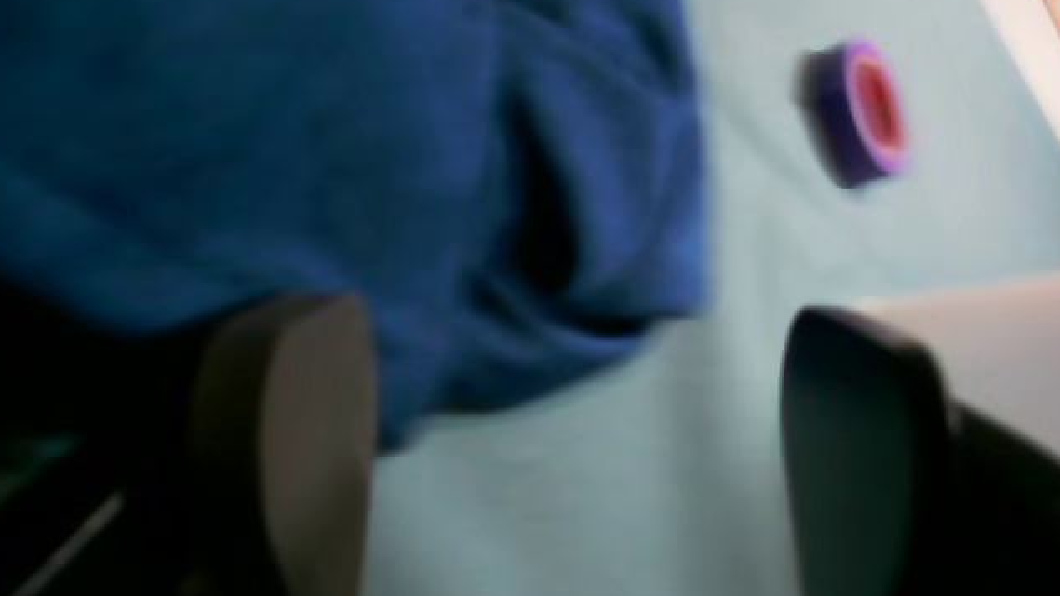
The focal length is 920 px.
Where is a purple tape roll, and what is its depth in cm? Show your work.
Pixel: (856, 104)
Endpoints: (835, 46), (879, 178)
Apparent size = √((879 - 835)² + (178 - 46)²) = 139 px
Physical size ≈ 4.9 cm
Distance = focal length × physical size / apparent size = 920 × 4.9 / 139 = 32.4 cm
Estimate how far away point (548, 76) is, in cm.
17.3
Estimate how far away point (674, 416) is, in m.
0.23
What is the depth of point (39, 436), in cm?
11.4
